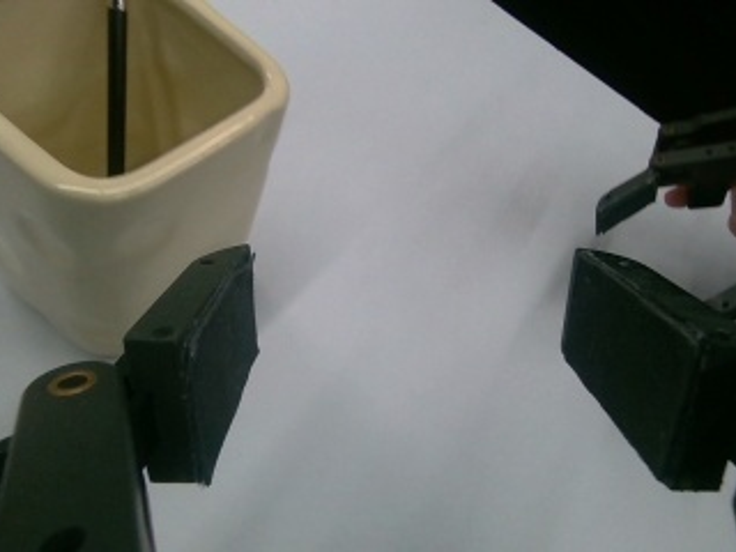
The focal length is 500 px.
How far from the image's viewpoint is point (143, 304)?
0.166 meters

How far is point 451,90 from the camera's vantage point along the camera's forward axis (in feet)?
1.230

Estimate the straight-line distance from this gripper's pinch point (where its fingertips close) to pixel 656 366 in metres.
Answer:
0.051

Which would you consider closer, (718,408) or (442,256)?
(718,408)

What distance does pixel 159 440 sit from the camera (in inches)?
2.86

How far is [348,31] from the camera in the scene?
37.0 centimetres

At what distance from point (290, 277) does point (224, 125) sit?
0.121m

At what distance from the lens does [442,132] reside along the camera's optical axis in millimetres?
346

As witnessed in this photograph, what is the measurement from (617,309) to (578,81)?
42.9 cm

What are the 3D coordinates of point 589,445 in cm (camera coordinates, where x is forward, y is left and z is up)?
(26.2, -11.6, -8.9)

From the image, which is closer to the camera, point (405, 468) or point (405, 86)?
point (405, 468)

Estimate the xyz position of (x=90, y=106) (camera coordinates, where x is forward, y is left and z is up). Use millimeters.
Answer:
(184, 104, 63)

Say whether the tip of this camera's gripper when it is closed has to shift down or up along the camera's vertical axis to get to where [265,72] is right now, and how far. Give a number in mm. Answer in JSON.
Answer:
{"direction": "up", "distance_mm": 65}

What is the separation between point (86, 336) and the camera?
0.178 metres

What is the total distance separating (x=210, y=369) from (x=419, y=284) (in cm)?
20.3

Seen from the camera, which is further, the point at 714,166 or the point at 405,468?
the point at 714,166

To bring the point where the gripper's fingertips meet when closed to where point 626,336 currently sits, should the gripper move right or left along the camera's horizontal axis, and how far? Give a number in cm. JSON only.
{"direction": "right", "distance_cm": 3.6}

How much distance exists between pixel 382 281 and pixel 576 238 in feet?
0.510

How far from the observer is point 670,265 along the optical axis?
36.2 cm

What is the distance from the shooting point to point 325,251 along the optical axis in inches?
10.32

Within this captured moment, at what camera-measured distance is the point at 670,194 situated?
293mm

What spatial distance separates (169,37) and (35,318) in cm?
12.0

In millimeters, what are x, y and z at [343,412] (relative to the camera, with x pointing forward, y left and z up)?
(223, 11, -61)

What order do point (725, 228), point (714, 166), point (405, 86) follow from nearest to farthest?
point (714, 166) → point (405, 86) → point (725, 228)

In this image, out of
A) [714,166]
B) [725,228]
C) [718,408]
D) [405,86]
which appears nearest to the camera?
[718,408]

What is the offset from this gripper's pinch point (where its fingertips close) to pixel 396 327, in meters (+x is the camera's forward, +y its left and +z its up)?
(0.143, -0.006, -0.024)

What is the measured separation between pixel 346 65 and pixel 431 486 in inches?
10.81
